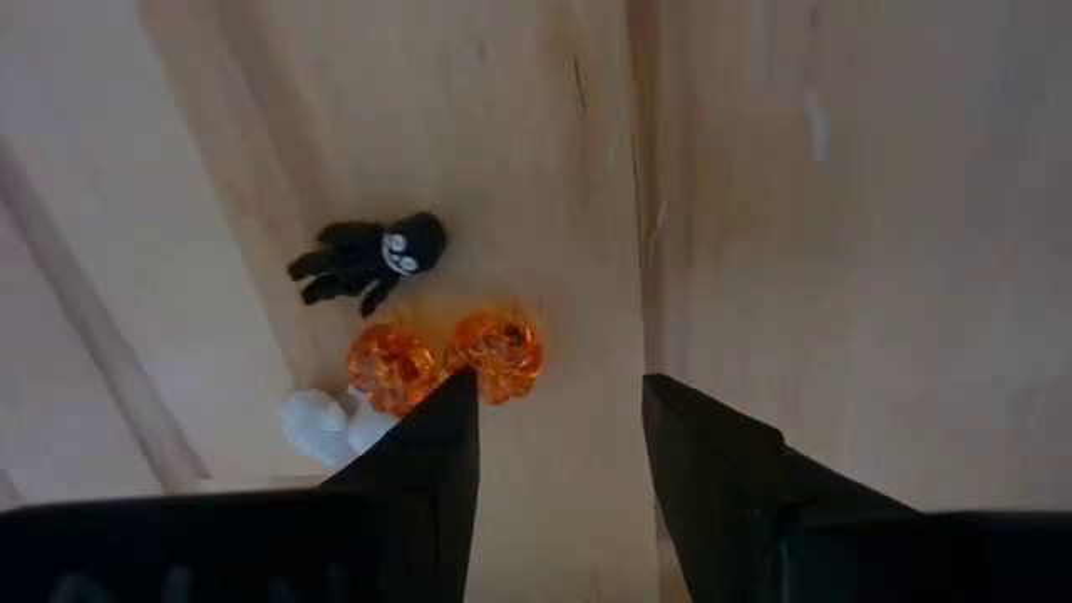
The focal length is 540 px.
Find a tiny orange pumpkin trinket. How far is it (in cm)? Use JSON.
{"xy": [496, 342], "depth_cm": 12.1}
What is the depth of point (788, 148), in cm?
10.2
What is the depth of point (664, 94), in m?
0.10
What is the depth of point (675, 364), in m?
0.12
